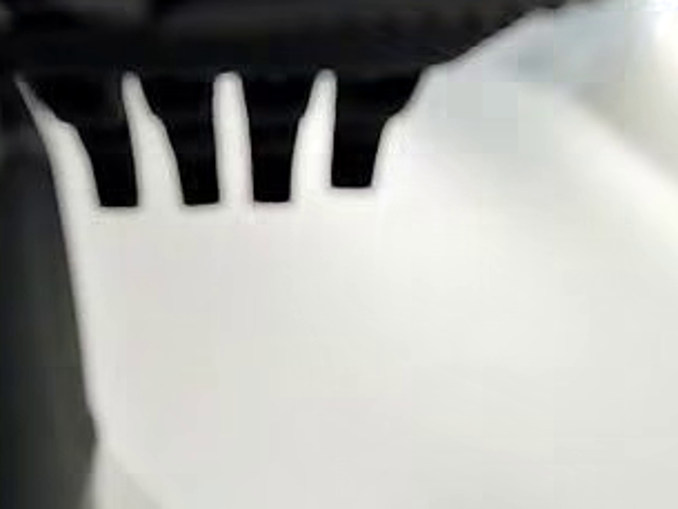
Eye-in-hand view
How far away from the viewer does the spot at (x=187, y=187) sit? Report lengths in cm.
13.1 cm.
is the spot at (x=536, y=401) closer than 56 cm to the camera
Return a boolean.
False
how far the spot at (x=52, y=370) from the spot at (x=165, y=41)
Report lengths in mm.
45 mm.
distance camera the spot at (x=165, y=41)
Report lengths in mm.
60 mm.
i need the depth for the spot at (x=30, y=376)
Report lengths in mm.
79 mm.
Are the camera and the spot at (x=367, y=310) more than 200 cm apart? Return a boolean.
False
